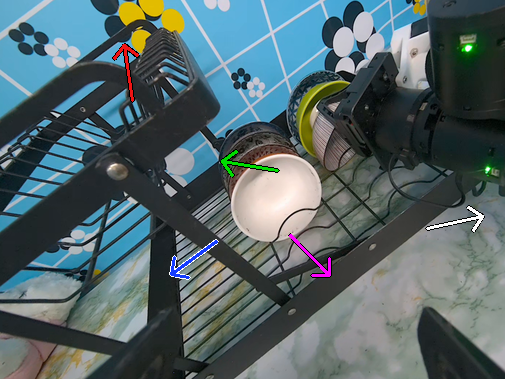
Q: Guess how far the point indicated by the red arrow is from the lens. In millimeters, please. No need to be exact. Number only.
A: 414
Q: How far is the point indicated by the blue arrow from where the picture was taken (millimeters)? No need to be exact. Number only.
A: 404
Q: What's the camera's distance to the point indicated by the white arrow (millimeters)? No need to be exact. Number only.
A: 224
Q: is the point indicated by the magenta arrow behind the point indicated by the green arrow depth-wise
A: No.
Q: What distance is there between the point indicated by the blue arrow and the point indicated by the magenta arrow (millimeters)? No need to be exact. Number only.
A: 268
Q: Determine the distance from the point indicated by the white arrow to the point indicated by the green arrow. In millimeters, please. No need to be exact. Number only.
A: 318
